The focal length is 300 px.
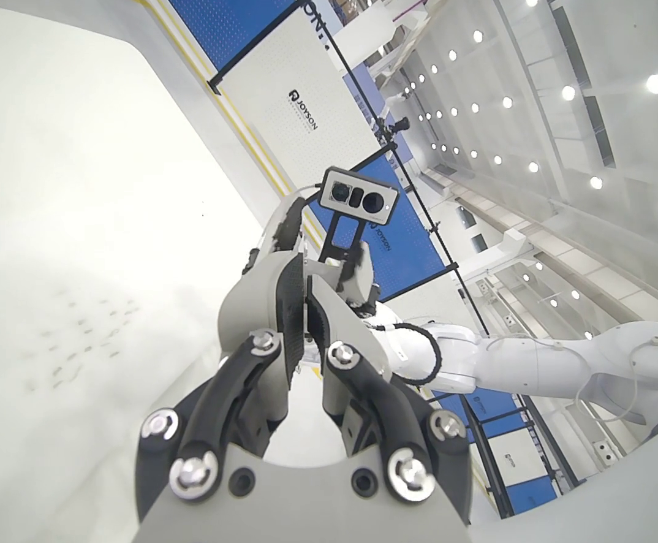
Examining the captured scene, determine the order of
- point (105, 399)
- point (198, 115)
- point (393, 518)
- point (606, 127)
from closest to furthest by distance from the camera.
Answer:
point (393, 518) → point (105, 399) → point (198, 115) → point (606, 127)

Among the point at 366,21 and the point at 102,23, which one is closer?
the point at 102,23

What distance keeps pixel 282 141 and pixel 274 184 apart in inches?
16.52

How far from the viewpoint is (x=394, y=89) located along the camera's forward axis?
21.889ft

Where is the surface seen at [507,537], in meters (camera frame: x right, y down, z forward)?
(0.212, 0.313, 0.325)

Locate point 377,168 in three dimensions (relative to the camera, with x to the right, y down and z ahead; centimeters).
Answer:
(45.7, -98.4, 285.4)

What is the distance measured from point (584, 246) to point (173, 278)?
6.99 meters

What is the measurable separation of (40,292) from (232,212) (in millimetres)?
386

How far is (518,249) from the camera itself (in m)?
5.72

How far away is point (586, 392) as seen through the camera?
399mm

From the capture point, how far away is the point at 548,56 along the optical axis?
4307 mm

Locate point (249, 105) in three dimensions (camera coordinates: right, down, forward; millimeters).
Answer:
(-741, -1546, 2684)

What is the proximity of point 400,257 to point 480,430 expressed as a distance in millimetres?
1804

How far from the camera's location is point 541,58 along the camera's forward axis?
14.537ft

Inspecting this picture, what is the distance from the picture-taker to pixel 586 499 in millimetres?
308

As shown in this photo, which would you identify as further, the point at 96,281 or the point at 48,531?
the point at 96,281

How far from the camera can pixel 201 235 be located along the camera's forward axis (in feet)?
1.47

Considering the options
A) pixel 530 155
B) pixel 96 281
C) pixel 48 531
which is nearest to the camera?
pixel 48 531

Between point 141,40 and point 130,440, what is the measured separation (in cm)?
268.9

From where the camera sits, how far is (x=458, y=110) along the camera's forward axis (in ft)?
21.77

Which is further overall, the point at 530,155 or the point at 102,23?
the point at 530,155

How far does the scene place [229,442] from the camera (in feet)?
0.22

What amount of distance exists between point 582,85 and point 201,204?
5831mm
